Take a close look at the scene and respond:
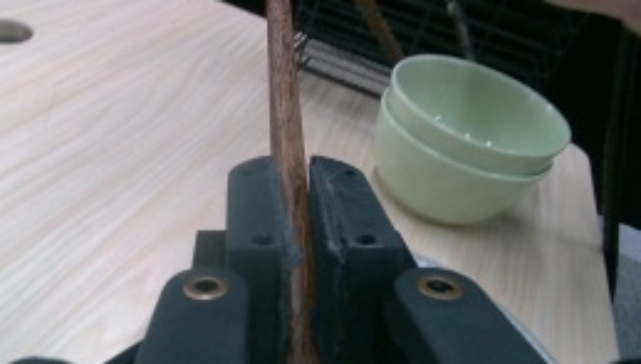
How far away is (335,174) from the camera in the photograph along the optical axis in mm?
103

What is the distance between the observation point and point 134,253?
0.289m

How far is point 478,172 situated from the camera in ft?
1.126

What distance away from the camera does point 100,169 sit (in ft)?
1.093

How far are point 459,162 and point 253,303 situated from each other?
0.283 m

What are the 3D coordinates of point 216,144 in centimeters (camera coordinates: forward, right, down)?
(39.5, -7.8, -2.8)

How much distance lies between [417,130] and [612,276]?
19.8 cm

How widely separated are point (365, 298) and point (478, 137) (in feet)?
1.214

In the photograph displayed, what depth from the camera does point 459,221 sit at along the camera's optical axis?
15.19 inches

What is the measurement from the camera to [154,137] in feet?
1.241

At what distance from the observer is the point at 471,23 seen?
1.428ft

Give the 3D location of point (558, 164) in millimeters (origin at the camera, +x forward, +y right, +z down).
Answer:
(539, 219, -17)

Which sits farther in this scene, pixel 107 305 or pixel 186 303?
pixel 107 305

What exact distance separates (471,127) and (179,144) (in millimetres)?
222

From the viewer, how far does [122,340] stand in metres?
0.246

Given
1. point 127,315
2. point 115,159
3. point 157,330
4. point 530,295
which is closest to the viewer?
point 157,330

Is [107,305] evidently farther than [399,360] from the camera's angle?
Yes

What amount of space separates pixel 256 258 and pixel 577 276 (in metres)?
0.382

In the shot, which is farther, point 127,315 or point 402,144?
point 402,144

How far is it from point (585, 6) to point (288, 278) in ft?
0.911

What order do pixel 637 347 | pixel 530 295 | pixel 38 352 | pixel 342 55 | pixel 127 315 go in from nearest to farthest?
pixel 38 352 < pixel 127 315 < pixel 530 295 < pixel 342 55 < pixel 637 347

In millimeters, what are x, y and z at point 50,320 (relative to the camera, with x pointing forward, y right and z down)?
(240, -128, 66)

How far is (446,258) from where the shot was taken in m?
0.373
